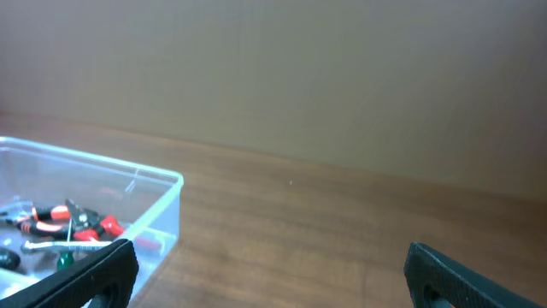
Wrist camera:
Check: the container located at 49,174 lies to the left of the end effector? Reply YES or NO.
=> YES.
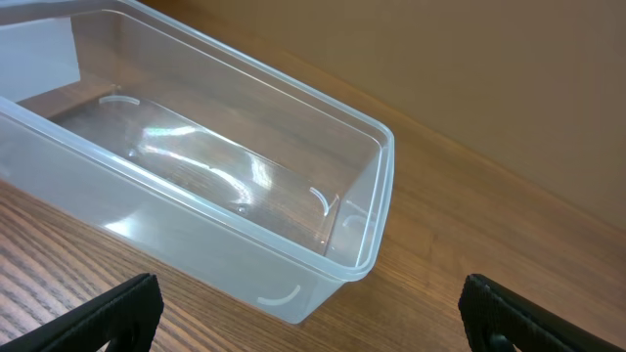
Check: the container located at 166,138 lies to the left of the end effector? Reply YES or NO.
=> YES.
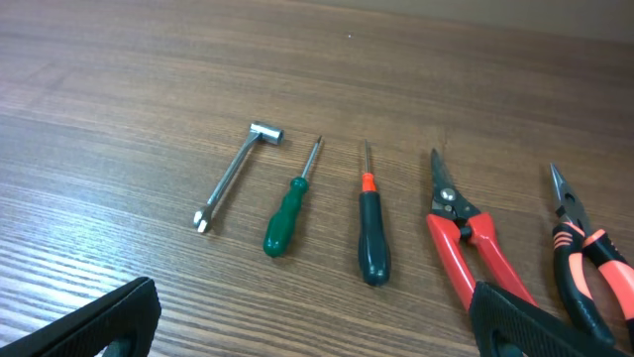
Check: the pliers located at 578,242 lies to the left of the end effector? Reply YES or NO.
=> NO.
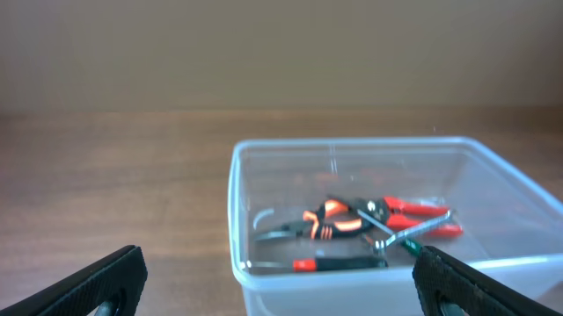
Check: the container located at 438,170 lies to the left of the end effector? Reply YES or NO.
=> NO.
